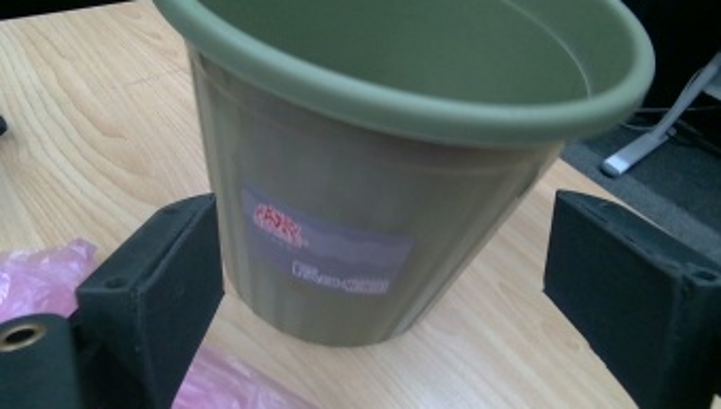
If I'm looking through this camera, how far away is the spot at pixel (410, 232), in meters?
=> I'd estimate 0.189 meters.
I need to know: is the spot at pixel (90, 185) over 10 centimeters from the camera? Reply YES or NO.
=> YES
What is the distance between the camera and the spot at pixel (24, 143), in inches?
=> The camera is 13.6 inches from the spot at pixel (24, 143).
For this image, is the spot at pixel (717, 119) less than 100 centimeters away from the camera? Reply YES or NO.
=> NO
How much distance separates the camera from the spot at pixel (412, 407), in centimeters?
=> I'd say 27.2 centimeters.
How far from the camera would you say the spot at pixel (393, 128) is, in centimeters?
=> The spot at pixel (393, 128) sits about 12.9 centimeters away.
